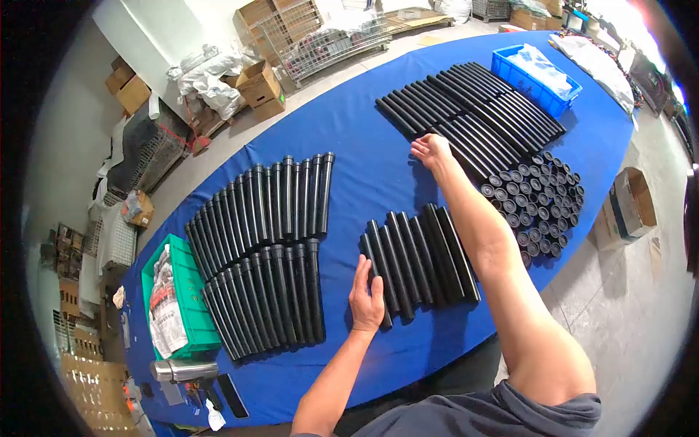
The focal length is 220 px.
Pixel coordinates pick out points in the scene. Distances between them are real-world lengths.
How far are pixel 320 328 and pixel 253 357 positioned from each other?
0.207m

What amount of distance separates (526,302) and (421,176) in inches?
16.25

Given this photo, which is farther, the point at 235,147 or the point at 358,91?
the point at 235,147

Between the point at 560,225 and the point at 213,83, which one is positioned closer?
the point at 560,225

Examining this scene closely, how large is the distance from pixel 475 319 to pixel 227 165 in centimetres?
97.2

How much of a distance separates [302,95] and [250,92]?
1.701 feet

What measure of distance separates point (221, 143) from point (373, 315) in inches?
88.71

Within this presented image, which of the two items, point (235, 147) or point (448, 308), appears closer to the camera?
point (448, 308)

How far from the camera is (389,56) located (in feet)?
5.984

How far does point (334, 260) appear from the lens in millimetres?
522

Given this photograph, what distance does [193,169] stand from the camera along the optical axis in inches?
61.26

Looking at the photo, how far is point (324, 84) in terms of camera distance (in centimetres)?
180.4

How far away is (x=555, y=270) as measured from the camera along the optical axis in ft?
1.208

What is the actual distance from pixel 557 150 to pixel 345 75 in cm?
198.2

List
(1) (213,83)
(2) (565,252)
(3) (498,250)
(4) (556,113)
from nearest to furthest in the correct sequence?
1. (3) (498,250)
2. (2) (565,252)
3. (4) (556,113)
4. (1) (213,83)

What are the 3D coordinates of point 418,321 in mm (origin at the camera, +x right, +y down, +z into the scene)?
(122, 214, 435)

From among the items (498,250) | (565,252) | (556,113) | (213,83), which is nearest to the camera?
(498,250)

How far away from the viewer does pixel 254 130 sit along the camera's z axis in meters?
1.821

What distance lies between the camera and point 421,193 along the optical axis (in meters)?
0.535

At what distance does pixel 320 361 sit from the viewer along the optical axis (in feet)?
1.419

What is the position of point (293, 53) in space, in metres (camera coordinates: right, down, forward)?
(-0.619, -1.505, 1.504)

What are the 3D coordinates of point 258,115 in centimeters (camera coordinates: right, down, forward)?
(-100.5, -103.3, 182.1)

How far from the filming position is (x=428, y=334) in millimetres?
420
